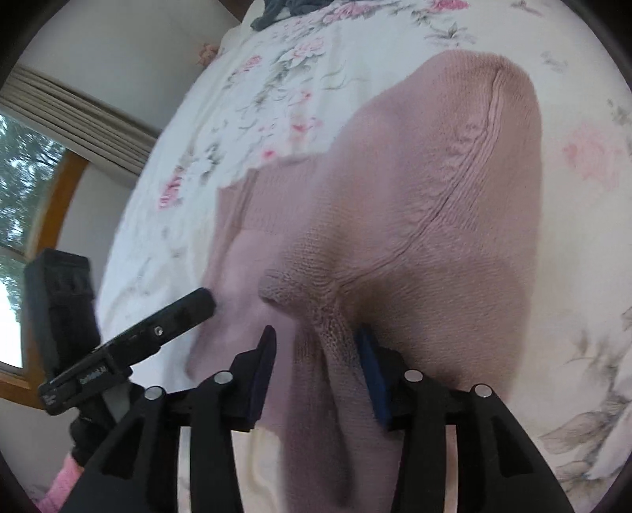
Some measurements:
The z-distance from the camera to the point at (363, 73) is 0.25 metres.
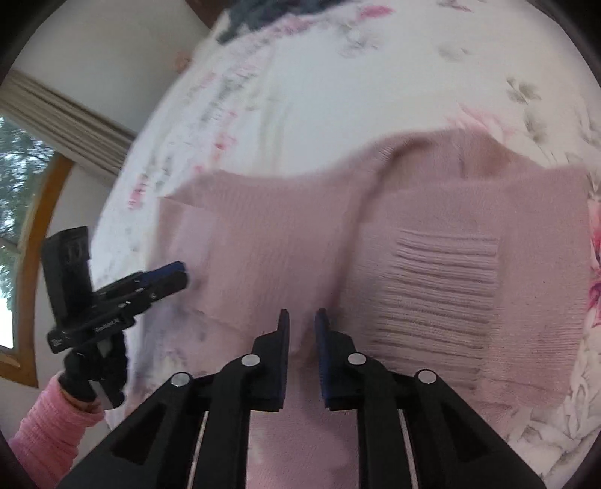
The z-distance from the camera to the point at (132, 101) is 0.91 metres.
